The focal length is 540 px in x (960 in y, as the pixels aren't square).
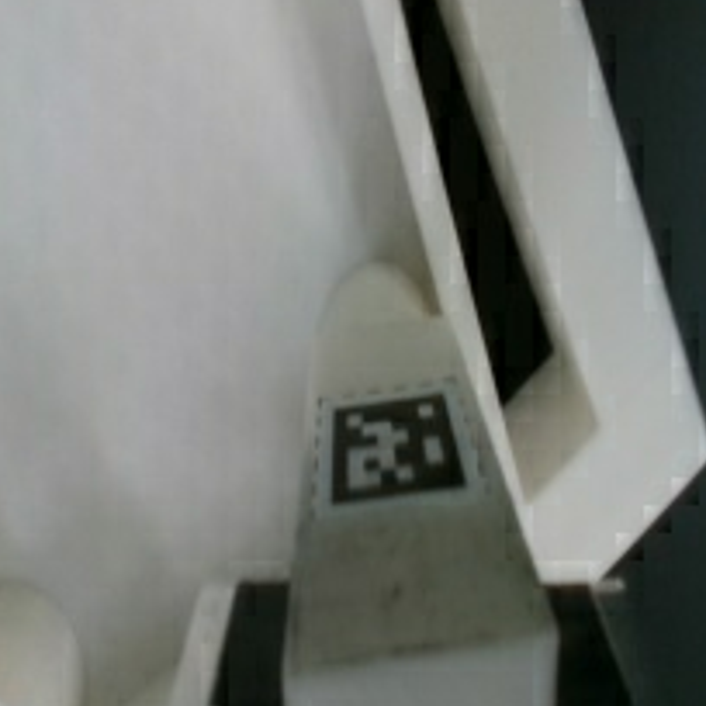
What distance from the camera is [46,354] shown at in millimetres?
152

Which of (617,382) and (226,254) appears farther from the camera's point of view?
(226,254)

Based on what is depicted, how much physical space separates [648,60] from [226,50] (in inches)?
4.30

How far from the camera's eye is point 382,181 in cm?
14.4

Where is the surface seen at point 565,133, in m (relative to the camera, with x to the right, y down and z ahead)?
(0.046, -0.027, 0.116)

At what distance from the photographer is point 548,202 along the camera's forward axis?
0.119 m

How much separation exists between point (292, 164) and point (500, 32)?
0.186ft

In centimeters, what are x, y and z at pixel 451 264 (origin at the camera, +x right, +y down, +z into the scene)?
(2.2, -1.1, 12.3)

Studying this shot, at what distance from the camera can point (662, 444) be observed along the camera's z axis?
0.424ft

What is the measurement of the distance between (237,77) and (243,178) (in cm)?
1.4

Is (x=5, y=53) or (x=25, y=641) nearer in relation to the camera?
(x=5, y=53)

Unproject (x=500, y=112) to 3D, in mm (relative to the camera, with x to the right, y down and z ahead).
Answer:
(31, -29, 115)

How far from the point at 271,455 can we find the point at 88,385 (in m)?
0.051

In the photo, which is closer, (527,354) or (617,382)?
(617,382)

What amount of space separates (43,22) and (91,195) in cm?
2.5

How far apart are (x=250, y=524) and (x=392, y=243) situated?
6.0 cm

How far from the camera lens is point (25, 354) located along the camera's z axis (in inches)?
5.96

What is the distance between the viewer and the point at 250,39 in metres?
0.138

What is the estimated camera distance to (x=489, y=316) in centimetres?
15.2

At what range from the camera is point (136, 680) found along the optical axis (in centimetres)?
17.1

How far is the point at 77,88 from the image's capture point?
0.455 feet
